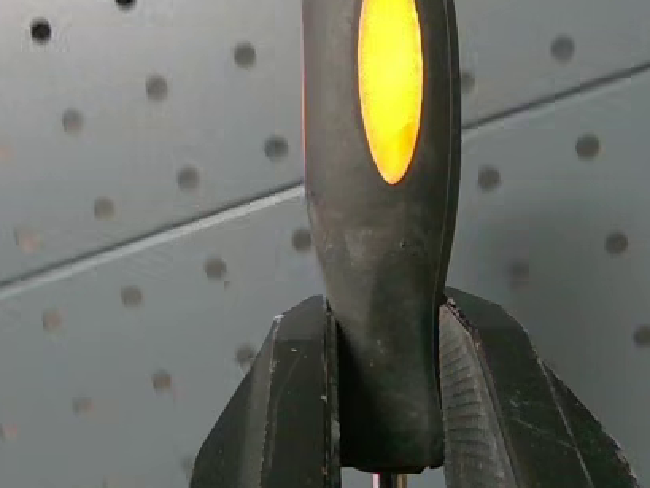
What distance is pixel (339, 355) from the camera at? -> roughly 9.0cm
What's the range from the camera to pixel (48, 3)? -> roughly 20.0cm
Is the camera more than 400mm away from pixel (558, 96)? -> no
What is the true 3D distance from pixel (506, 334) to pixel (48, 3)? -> roughly 18.5cm
